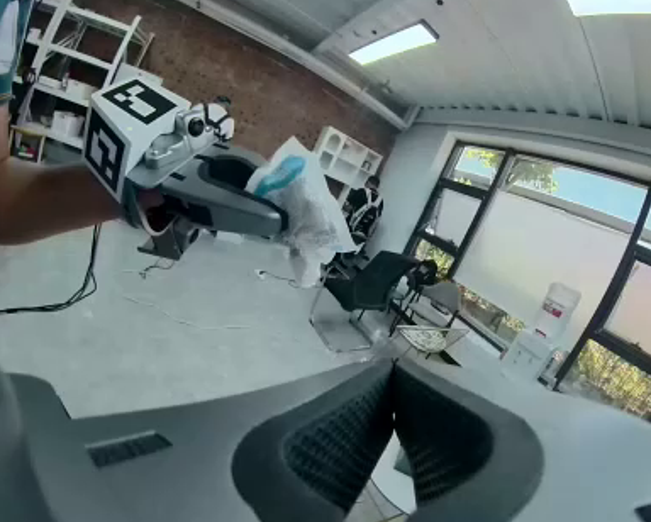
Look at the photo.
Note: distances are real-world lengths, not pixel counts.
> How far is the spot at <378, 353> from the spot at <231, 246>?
It comes to 191.8 cm.
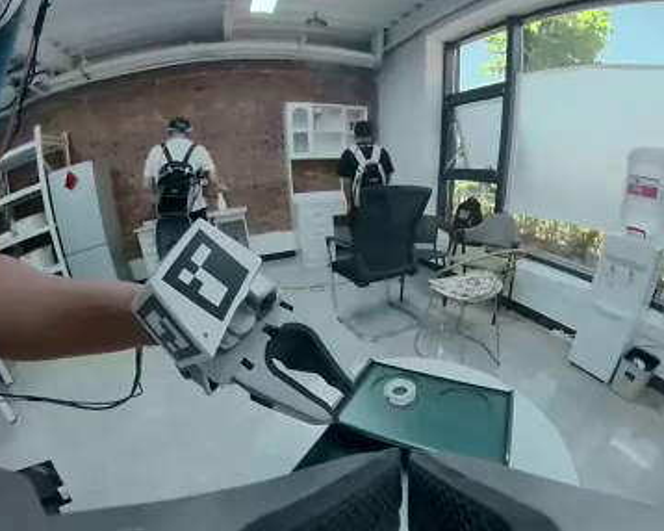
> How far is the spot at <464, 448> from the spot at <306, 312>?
It comes to 203.3 cm.
